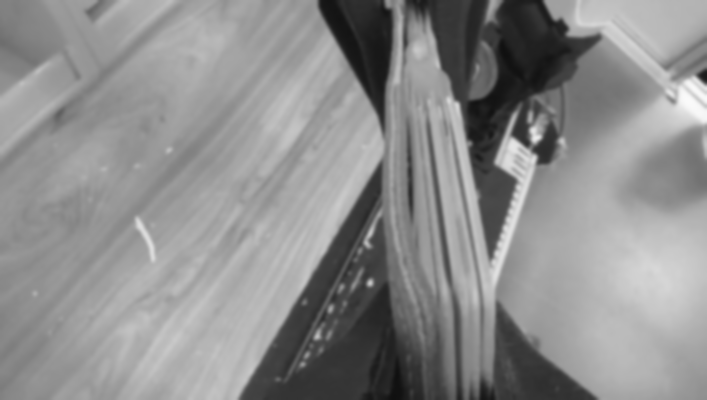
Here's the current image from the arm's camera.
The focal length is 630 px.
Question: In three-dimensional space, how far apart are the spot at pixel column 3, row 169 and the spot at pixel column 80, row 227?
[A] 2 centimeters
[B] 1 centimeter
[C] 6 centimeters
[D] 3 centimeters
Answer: [C]

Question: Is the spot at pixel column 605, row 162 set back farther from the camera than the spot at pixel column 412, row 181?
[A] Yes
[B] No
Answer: [A]

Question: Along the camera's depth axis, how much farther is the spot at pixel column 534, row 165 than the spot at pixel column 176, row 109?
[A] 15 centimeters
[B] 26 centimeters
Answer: [A]

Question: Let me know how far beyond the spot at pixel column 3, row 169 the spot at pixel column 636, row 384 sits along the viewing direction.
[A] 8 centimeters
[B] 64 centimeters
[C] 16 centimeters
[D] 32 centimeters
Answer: [C]

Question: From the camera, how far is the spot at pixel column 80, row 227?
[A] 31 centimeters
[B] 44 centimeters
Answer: [B]

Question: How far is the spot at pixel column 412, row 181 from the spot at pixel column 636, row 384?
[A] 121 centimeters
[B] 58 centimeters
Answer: [B]

